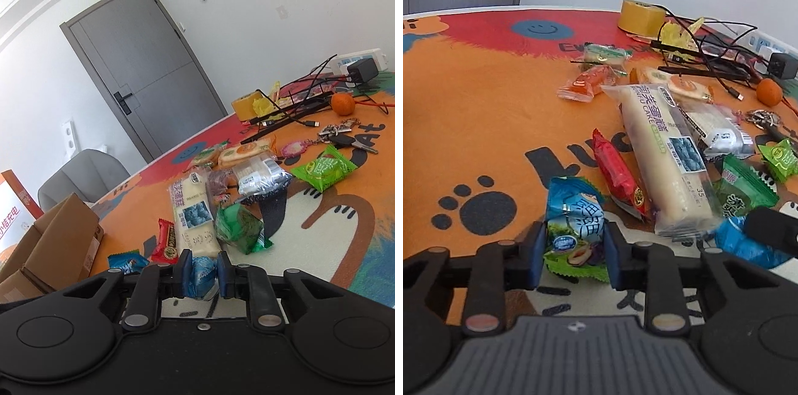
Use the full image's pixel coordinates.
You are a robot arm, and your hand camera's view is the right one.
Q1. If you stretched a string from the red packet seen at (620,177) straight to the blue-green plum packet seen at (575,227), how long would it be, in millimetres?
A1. About 73mm, straight-line.

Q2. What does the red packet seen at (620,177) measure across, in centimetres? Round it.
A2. roughly 2cm

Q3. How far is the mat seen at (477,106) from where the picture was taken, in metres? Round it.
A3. Its depth is about 0.27m.

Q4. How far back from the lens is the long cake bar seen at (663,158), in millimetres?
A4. Estimated at 205mm.

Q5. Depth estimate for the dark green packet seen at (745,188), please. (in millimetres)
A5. Around 194mm.

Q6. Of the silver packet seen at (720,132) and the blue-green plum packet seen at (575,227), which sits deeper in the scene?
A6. I think the silver packet.

